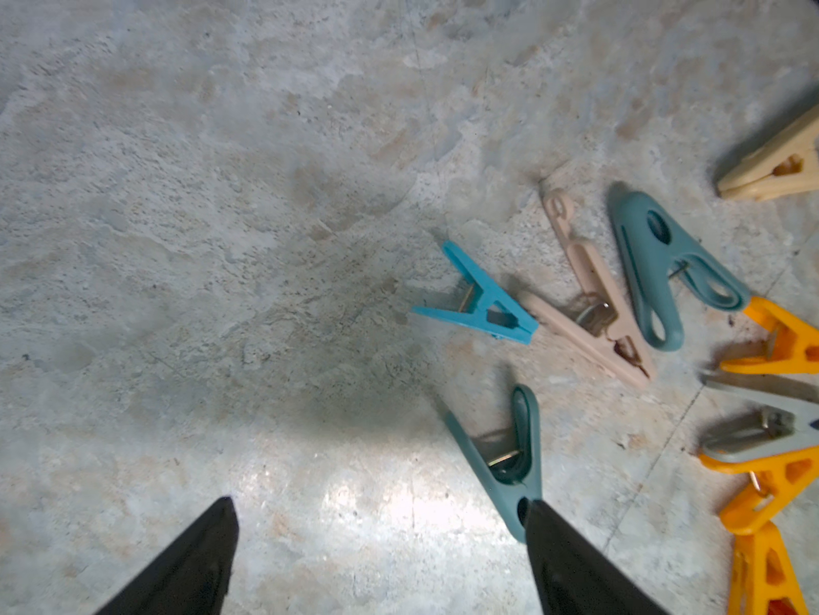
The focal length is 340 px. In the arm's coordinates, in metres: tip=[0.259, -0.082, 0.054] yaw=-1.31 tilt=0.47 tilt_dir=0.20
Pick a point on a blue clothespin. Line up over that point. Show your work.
Blue clothespin: pixel (512, 325)
Going straight down, the gripper lands at: (378, 444)
Offset right in the picture: about 0.053 m
Offset up in the picture: about 0.045 m
Picture right, in the arm's axes = (cos(yaw), sin(yaw)) = (cos(-1.31), sin(-1.31)) = (0.258, -0.966)
Picture up, in the arm's axes = (-sin(yaw), cos(yaw)) = (0.966, 0.258)
Move = offset right * picture right + offset up * picture up = 0.053 * (0.258, -0.966) + 0.045 * (0.966, 0.258) = (0.057, -0.040) m
New position = tip + move = (0.259, -0.082) + (0.057, -0.040) = (0.316, -0.122) m
Length of the move = sqrt(0.057^2 + (-0.040)^2) = 0.070 m
Already lined up (within 0.02 m)? 0.070 >= 0.02, so no
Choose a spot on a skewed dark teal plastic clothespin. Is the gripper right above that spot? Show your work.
Skewed dark teal plastic clothespin: pixel (662, 252)
Going straight down, the gripper lands at: (378, 444)
Offset right in the picture: about 0.104 m
Offset up in the picture: about 0.069 m
Picture right, in the arm's axes = (cos(yaw), sin(yaw)) = (cos(-1.31), sin(-1.31)) = (0.258, -0.966)
Picture up, in the arm's axes = (-sin(yaw), cos(yaw)) = (0.966, 0.258)
Move = offset right * picture right + offset up * picture up = 0.104 * (0.258, -0.966) + 0.069 * (0.966, 0.258) = (0.093, -0.083) m
New position = tip + move = (0.259, -0.082) + (0.093, -0.083) = (0.352, -0.165) m
Length of the move = sqrt(0.093^2 + (-0.083)^2) = 0.125 m
Lined up (within 0.02 m)? 0.125 >= 0.02, so no
